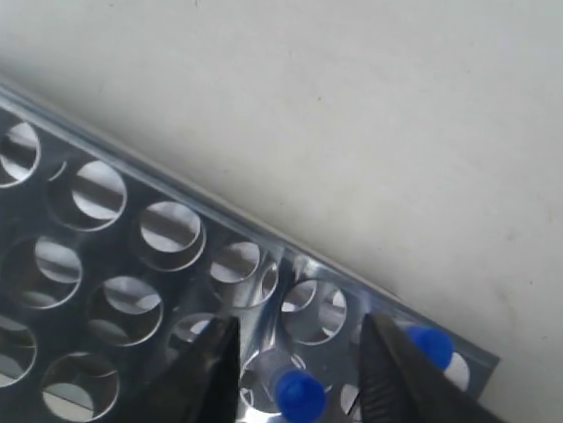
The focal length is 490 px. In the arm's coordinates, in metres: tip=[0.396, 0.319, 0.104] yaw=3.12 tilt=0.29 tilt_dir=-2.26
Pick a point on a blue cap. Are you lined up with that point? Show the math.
Blue cap: pixel (300, 394)
Spot straight below the gripper: (280, 304)
Gap right in the image ≈ 0.000 m
Gap up in the image ≈ -0.013 m
Image right, in the arm's axes = (cos(yaw), sin(yaw)) = (cos(3.12), sin(3.12)) = (-1.000, 0.022)
Image up, in the arm's axes = (-sin(yaw), cos(yaw)) = (-0.022, -1.000)
Move = gap right * image right + gap up * image up = 0.000 * (-1.000, 0.022) + (-0.013) * (-0.022, -1.000) = (0.000, 0.013) m
Goal = tip + move = (0.396, 0.319) + (0.000, 0.013) = (0.396, 0.332) m
Distance to move = sqrt(0.000^2 + 0.013^2) = 0.013 m
Lined up (within 0.02 m)? 0.013 < 0.02, so yes
